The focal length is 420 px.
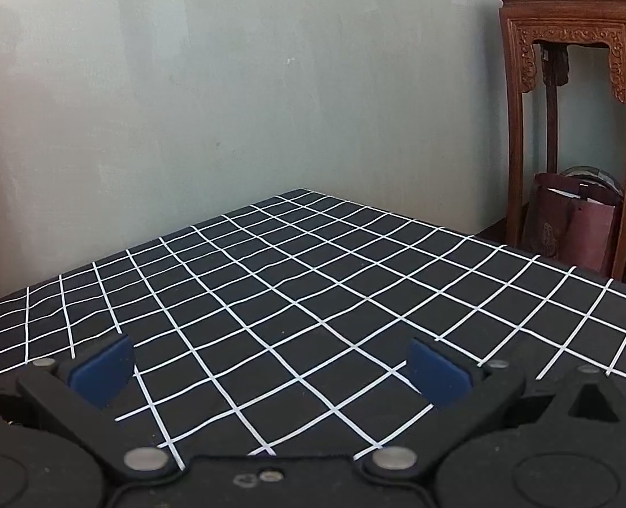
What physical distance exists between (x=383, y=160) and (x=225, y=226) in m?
0.342

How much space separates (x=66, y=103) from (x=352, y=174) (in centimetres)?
45.9

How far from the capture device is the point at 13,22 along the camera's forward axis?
34.6 centimetres

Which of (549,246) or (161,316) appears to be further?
(549,246)

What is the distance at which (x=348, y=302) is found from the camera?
0.331m

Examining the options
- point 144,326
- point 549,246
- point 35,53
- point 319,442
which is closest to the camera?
point 319,442

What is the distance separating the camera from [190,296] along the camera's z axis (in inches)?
14.70

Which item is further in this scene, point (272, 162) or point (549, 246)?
point (549, 246)

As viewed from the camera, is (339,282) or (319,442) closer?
(319,442)

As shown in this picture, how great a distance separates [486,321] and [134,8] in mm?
518

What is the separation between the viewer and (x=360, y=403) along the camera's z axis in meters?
0.232

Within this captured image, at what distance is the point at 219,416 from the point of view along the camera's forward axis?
233 mm

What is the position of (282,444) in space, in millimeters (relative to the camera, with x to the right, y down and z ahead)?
(-15, 102, 209)

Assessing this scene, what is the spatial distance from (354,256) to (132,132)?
0.315 meters

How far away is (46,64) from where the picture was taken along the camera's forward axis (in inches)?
15.29

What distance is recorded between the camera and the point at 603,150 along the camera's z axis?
92.6 centimetres

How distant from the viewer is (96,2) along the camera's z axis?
0.400 m

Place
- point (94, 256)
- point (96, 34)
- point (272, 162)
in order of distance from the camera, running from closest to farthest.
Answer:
1. point (96, 34)
2. point (94, 256)
3. point (272, 162)

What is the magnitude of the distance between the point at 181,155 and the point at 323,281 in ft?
0.930

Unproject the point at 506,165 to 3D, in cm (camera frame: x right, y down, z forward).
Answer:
(50.7, -22.2, 99.4)

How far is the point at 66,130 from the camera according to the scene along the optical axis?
42.7cm

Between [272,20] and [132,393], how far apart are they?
1.726 ft

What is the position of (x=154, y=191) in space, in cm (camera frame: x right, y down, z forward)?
(-20.4, -8.1, 51.4)
